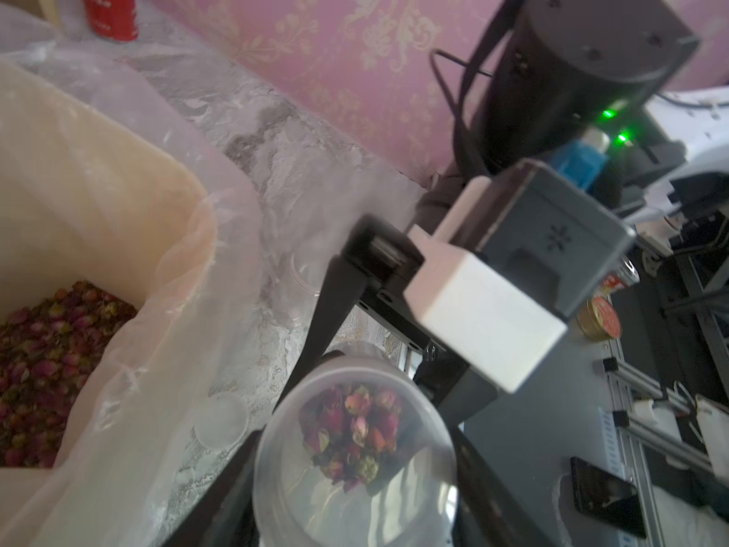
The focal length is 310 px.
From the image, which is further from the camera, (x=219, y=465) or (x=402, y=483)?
(x=219, y=465)

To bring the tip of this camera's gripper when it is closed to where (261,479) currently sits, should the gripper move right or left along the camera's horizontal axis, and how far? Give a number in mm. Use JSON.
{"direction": "left", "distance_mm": 24}

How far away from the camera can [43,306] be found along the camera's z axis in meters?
0.287

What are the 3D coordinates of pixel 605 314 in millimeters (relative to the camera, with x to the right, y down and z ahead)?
(558, 88, 725)

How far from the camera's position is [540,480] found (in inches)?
19.93

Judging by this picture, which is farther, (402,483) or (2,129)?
(2,129)

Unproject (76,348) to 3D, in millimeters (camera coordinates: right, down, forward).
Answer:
(-267, 65, 278)

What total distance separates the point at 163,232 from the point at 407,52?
21.84 inches

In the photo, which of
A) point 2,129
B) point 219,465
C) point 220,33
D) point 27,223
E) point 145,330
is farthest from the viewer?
point 220,33

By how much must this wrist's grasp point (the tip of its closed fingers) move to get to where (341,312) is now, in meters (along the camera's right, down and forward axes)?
(-0.009, -0.032, 0.049)

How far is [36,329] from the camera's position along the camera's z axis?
0.276m

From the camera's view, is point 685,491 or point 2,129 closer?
point 2,129

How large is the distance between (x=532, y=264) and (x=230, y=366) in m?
0.376

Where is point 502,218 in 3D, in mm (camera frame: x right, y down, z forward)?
(32, -12, 72)

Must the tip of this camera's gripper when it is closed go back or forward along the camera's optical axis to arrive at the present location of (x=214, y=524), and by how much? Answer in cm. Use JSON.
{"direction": "back", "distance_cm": 3.6}

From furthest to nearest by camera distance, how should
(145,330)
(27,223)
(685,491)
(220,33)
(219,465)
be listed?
(685,491) > (220,33) > (219,465) > (27,223) > (145,330)

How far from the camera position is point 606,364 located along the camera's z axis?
0.708 m

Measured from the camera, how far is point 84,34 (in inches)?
18.11

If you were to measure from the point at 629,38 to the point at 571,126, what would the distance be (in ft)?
0.107

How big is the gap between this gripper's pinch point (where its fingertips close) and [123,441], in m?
0.083

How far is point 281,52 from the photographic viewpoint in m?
0.608

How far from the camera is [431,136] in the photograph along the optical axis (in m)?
0.659

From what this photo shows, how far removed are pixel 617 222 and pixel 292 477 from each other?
0.096 metres

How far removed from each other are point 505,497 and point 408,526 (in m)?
0.027

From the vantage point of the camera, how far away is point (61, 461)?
0.315 feet

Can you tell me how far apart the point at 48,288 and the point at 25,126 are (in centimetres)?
21.3

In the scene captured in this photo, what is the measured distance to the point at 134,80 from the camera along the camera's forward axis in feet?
0.533
